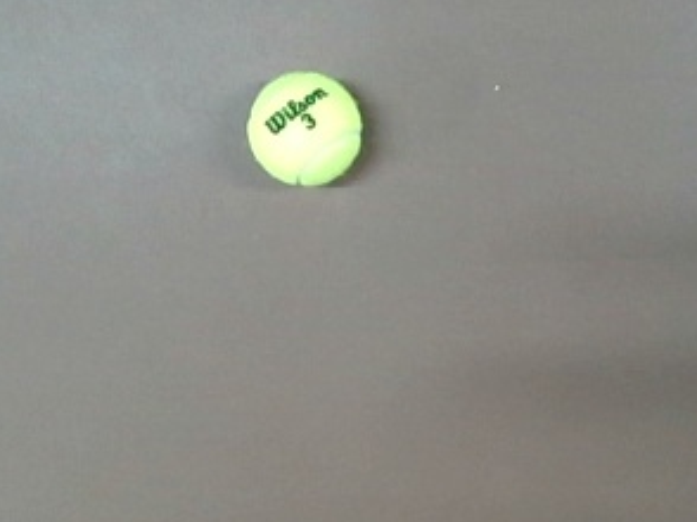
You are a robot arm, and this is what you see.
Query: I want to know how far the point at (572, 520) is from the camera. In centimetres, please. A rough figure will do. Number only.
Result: 62
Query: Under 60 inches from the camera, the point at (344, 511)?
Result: Yes.
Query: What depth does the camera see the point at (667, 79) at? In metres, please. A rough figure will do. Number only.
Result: 0.58
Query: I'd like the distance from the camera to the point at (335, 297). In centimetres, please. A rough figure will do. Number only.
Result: 61
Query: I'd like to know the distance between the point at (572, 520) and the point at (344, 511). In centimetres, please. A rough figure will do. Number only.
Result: 16
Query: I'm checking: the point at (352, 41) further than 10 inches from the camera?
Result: Yes.
